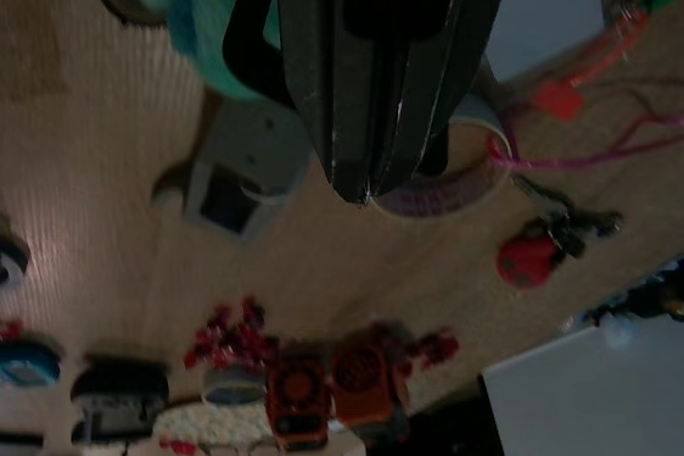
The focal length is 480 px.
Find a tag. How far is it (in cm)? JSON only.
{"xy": [558, 98], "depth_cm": 27.3}
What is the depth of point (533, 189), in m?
0.334
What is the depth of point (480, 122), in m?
0.254
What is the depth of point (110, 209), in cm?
30.7
